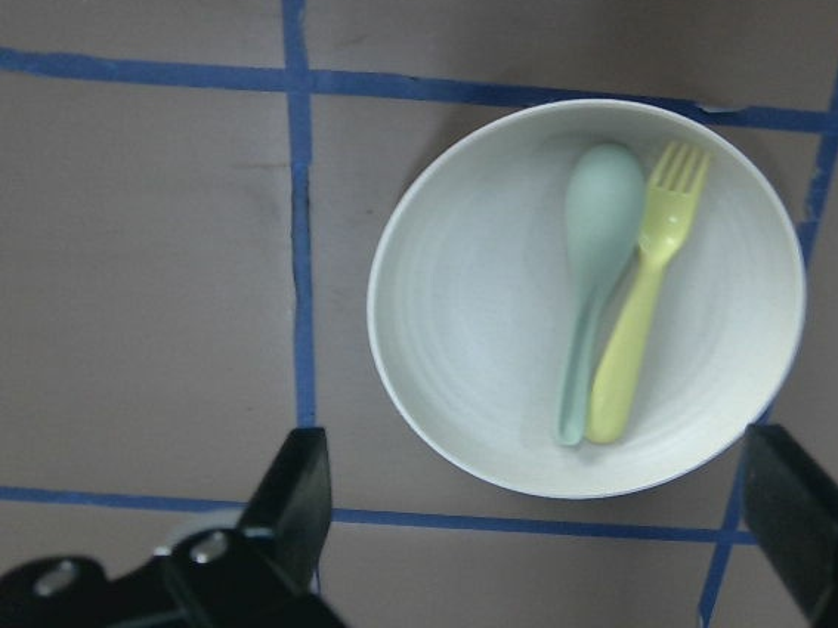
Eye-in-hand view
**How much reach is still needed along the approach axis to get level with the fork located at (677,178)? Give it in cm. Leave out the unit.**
16.0

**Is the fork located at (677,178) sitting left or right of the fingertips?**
right

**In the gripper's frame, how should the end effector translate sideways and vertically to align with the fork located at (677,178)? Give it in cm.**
7.0 to the right, 4.8 up

